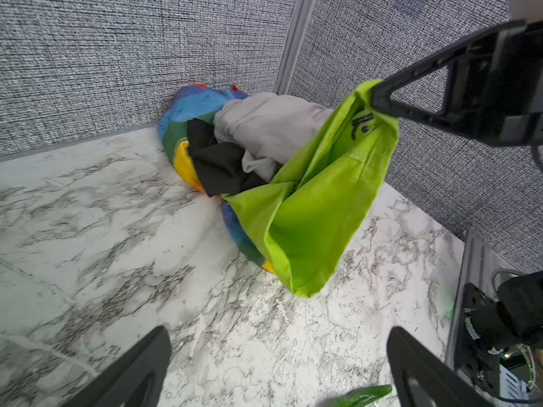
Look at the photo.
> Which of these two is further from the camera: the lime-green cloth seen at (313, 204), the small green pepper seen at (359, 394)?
small green pepper
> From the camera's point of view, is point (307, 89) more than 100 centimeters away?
no
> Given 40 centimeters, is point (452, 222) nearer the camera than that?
no
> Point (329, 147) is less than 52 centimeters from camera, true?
yes
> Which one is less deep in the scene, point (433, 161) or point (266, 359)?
point (266, 359)
